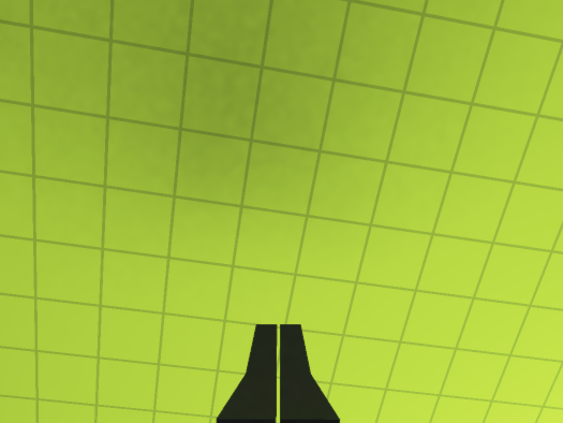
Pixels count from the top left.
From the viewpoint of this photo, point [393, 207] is 200 millimeters away.
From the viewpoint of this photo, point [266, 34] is 175 millimeters away.
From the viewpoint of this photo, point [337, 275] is 210 millimeters away.
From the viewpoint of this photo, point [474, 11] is 176 millimeters away.
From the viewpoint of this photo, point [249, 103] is 183 millimeters away.
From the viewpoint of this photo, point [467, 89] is 185 millimeters away.
